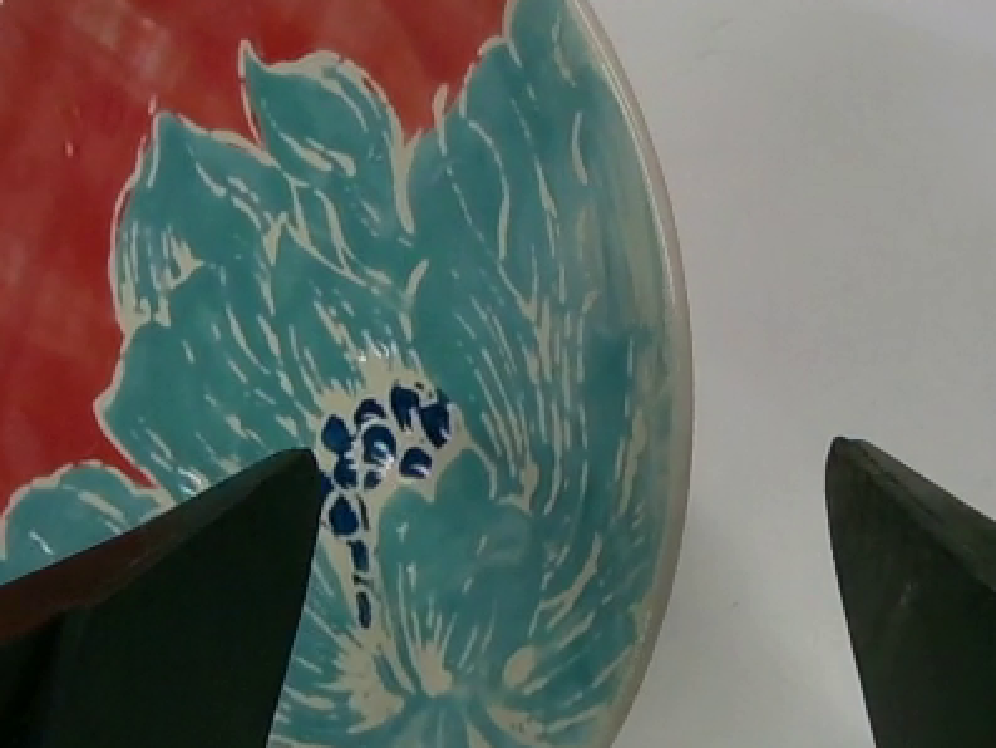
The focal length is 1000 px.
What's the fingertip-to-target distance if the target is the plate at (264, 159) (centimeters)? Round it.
9 cm
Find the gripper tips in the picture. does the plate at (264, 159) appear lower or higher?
higher
